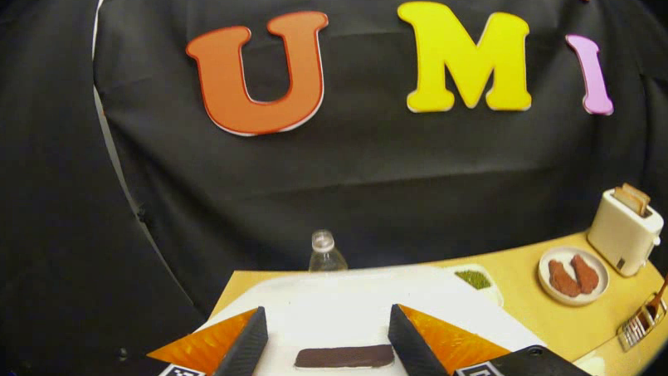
Q: Is the spot at <281, 131> nearer than 110 centimetres to the camera or not?
Options: Yes | No
A: Yes
Q: Depth check: which is nearer the camera, the spot at <140, 232> or the spot at <280, 18>?
Options: the spot at <140, 232> | the spot at <280, 18>
A: the spot at <280, 18>
Q: Please report the distance between the lens and the spot at <245, 203>.
Options: 517.4 centimetres | 59.3 centimetres | 251.4 centimetres | 122.1 centimetres
A: 59.3 centimetres
Q: Measure the straight-line distance from the spot at <280, 18> to the spot at <281, 131>.
Options: 27.6 centimetres | 14.7 centimetres
A: 27.6 centimetres
Q: Any idea how far the spot at <285, 182> is from the spot at <517, 186>?
Options: 118.6 centimetres | 501.7 centimetres | 243.9 centimetres | 57.7 centimetres
A: 57.7 centimetres
